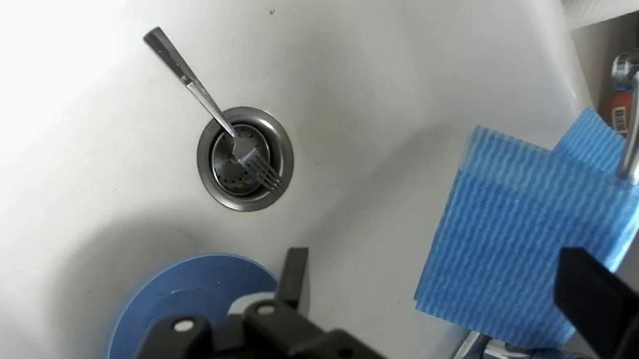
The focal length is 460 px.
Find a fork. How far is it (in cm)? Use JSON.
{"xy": [249, 158], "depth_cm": 50.3}
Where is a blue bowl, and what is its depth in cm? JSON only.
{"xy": [196, 287], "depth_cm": 46.0}
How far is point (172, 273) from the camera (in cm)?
41.5
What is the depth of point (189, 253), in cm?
46.6
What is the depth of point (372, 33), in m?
0.56
